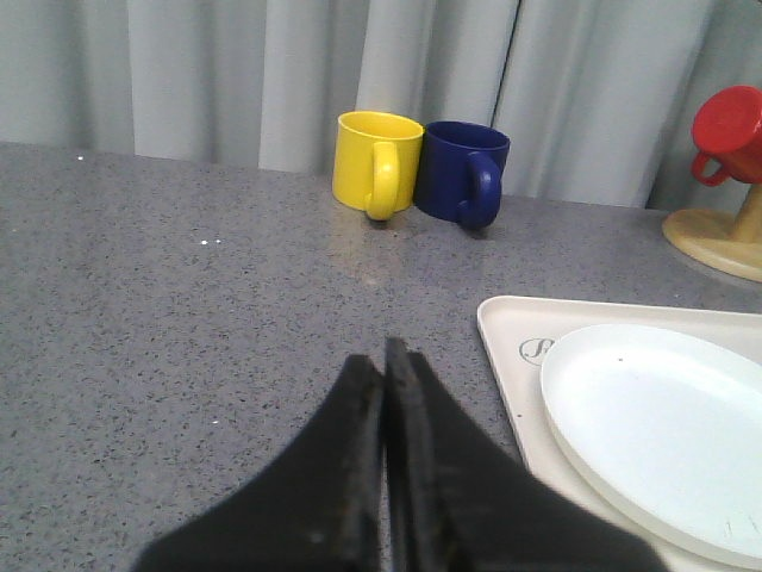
If you were aiming the camera, would you swing it right or left to put the red mug near x=726, y=131 dead centre?
Answer: right
If this picture were rotated 180 degrees, would the red mug near x=726, y=131 end up to the left or right of the yellow mug near x=376, y=143?
Answer: left
